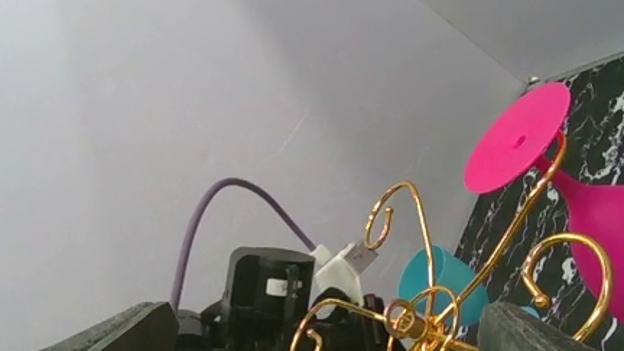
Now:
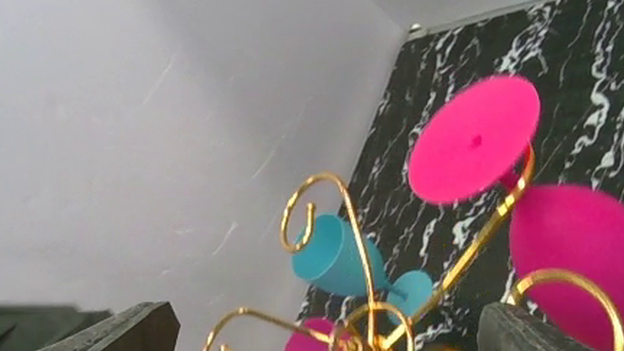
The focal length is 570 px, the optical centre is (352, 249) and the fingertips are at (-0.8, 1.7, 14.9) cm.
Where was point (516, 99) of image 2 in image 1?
[555, 96]
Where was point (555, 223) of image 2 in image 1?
[604, 219]
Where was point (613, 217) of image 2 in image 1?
out of view
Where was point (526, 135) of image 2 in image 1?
[558, 123]
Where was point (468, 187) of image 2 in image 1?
[508, 175]
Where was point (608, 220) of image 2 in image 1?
out of view
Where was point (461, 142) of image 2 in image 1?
[508, 143]
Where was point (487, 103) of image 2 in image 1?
[533, 104]
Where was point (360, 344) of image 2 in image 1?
[412, 317]
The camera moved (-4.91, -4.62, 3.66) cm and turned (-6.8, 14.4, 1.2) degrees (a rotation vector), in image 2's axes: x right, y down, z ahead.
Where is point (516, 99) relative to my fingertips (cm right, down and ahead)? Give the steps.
Match in image 1: (555, 96)
Lens distortion: small
With the camera's turn undone = (555, 96) rotated by (6.8, -14.4, -1.2) degrees = (405, 28)
Shift in x = 405 - 516 = -111 px
Pixels from centre = 405 - 352 = 53 px
Depth = (focal length × move right - pixels from centre × move ahead) / shift = (570 × (-4.91) - 53 × 3.66) / (-111) = (-2798.7 - 193.98) / (-111) = -2992.68 / (-111) = 27.0 cm
Right of the camera = (x - centre x) × depth / focal length = (516 - 352) × 27.0 / 570 = 7.8 cm
Down from the camera = (y - centre y) × depth / focal length = (99 - 249) × 27.0 / 570 = -7.1 cm
From the fingertips = (right, down, depth) - fingertips = (7.8, -7.1, 27.0) - (-0.8, 1.7, 14.9) = (8.6, -8.8, 12.1) cm
Between the fingers? no
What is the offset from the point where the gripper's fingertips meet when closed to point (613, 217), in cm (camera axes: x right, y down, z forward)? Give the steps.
Match in image 1: out of view, so can't triangulate
Estimated depth ≈ 31.3 cm
Right of the camera = (x - centre x) × depth / focal length = (613 - 352) × 31.3 / 570 = 14.3 cm
Down from the camera = (y - centre y) × depth / focal length = (217 - 249) × 31.3 / 570 = -1.8 cm
From the fingertips = (right, down, depth) - fingertips = (14.3, -1.8, 31.3) - (-0.8, 1.7, 14.9) = (15.1, -3.5, 16.4) cm
Between the fingers? no
